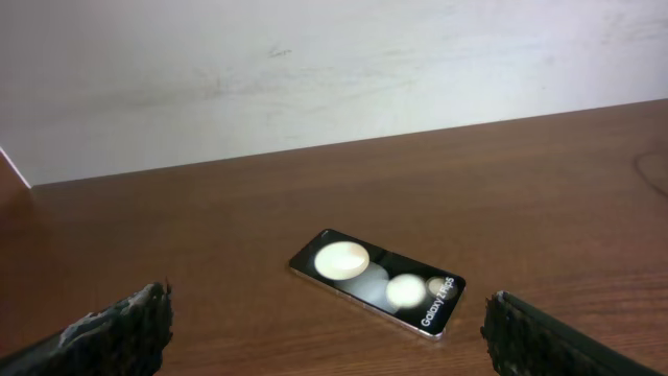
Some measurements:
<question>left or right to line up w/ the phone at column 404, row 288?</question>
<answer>right</answer>
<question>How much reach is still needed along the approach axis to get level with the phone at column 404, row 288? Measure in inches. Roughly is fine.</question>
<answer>6 inches</answer>
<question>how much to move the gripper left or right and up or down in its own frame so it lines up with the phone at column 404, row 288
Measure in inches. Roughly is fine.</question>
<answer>3 inches right, 6 inches down</answer>
